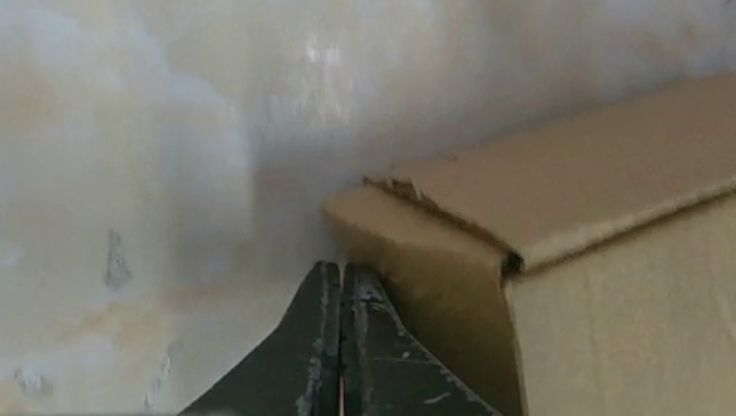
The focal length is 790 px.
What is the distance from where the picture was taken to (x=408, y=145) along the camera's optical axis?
15.7 cm

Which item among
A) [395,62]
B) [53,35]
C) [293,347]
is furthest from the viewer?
[395,62]

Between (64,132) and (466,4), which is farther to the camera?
(466,4)

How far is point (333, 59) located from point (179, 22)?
29mm

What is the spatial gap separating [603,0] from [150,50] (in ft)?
0.316

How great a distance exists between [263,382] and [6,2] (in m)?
0.077

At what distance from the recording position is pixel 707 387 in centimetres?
13.3

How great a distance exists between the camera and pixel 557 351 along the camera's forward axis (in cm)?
11.8

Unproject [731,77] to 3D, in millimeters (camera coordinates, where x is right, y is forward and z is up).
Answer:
(82, 179, 30)

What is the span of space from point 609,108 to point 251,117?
7.9cm

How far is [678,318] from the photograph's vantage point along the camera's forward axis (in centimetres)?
12.7

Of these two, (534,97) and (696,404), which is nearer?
(696,404)

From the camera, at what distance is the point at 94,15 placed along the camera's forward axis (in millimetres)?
128

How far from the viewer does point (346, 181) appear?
0.503ft

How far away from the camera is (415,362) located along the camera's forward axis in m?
0.096

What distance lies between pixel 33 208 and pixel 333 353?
0.062 m

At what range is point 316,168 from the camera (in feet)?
0.493

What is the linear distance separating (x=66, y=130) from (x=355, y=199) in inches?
2.09

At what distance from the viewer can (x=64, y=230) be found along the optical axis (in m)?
0.134

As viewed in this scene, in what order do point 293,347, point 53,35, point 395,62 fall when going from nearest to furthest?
point 293,347 → point 53,35 → point 395,62

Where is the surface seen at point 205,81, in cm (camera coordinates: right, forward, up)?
(-2.9, 13.8, 2.2)

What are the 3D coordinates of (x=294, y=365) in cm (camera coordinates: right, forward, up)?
(-0.9, 9.4, -1.9)

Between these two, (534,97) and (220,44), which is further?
(534,97)
